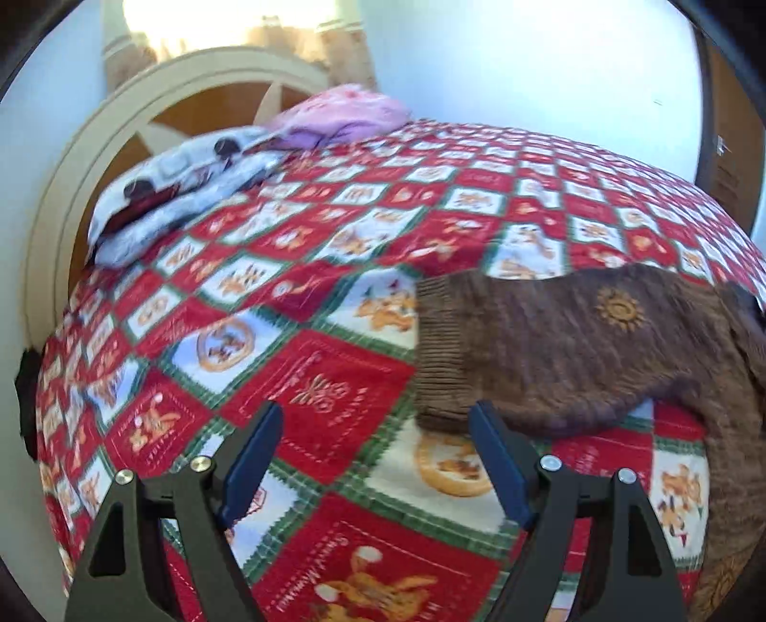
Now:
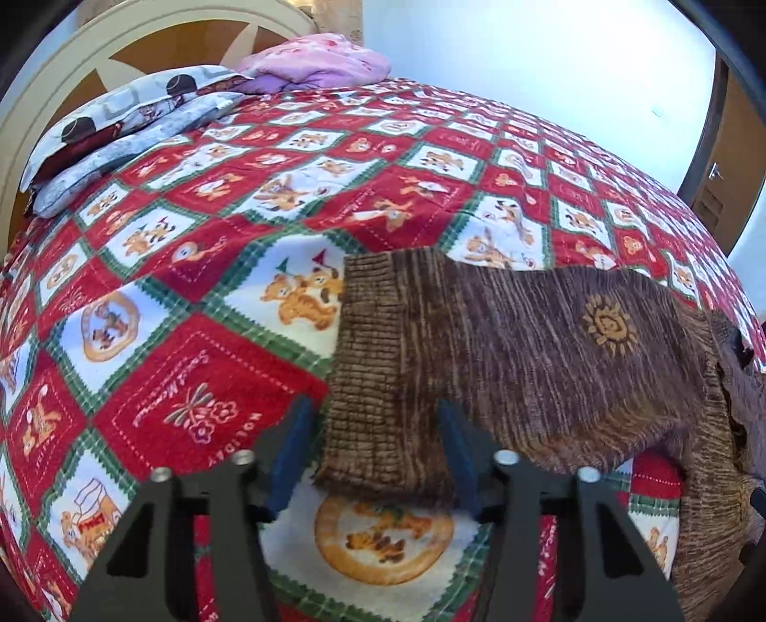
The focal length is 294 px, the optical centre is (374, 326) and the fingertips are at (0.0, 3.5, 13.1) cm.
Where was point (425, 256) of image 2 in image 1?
[471, 276]
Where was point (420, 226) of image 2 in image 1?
[463, 255]
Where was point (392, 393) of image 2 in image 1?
[460, 364]
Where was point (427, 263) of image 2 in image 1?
[473, 281]
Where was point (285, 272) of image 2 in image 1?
[371, 297]
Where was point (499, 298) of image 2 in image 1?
[528, 300]
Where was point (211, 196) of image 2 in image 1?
[290, 247]
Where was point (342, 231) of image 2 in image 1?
[407, 265]
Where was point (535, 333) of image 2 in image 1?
[559, 321]
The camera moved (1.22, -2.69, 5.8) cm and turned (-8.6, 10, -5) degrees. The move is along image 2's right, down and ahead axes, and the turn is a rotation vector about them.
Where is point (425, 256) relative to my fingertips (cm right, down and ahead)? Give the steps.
In image 1: (471, 276)
Lens distortion: too large to triangulate
Estimated depth ≈ 16.6 cm
Right of the camera ≈ 3.0 cm
Down from the camera ≈ -4.1 cm
Offset = (right, down, depth) − fingertips = (3.0, -4.1, 16.6) − (0.0, 3.5, 13.1) = (3.0, -7.6, 3.5) cm
Would the fingertips close on that exact spot? no
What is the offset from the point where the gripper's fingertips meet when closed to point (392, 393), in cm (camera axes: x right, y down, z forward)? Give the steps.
In image 1: (460, 364)
Lens distortion: small
With the camera's turn undone = (460, 364) rotated by (8.6, -10, 5) degrees = (404, 324)
Disparity in y = 324 − 393 = -69 px
Pixels from centre = 324 − 326 = -2 px
Depth = (focal length × move down − pixels from centre × move ahead) ÷ disparity = (294 × (-2.69) − (-2) × 5.8) ÷ (-69) = (-790.86 − (-11.6)) ÷ (-69) = -779.26 ÷ (-69) = 11.3 cm
Right of the camera = (x − centre x) × depth ÷ focal length = (392 − 374) × 11.3 ÷ 294 = 0.7 cm
Down from the camera = (y − centre y) × depth ÷ focal length = (393 − 326) × 11.3 ÷ 294 = 2.6 cm
Offset = (right, down, depth) − fingertips = (0.7, 2.6, 11.3) − (0.0, 3.5, 13.1) = (0.7, -0.9, -1.8) cm
Would the fingertips close on that exact spot? maybe
